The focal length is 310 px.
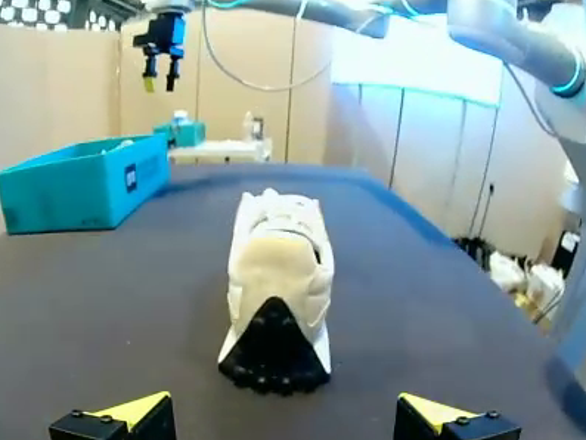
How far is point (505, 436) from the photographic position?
0.053 metres

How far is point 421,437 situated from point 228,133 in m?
2.531

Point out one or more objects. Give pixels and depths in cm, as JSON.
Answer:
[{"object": "shoe", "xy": [279, 290], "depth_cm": 19.4}]

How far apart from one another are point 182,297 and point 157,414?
0.843ft

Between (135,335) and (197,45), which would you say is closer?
(135,335)

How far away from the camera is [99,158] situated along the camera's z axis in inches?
17.74

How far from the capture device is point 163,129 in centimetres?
185.5

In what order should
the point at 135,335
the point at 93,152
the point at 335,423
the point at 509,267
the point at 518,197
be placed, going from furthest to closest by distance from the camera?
the point at 518,197 → the point at 509,267 → the point at 93,152 → the point at 135,335 → the point at 335,423

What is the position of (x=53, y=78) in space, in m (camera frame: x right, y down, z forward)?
(-1.855, -1.257, 1.772)

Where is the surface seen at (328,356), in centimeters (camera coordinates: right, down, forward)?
(3.1, 11.4, 24.4)

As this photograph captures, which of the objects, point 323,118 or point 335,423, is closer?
point 335,423

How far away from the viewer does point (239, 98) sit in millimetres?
2315

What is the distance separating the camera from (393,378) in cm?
23.5

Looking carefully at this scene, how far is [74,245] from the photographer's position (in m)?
0.435

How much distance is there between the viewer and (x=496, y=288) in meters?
0.400

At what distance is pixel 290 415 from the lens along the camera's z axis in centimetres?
19.5

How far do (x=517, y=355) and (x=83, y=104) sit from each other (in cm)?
302.7

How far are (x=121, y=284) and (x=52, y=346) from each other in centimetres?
12.7
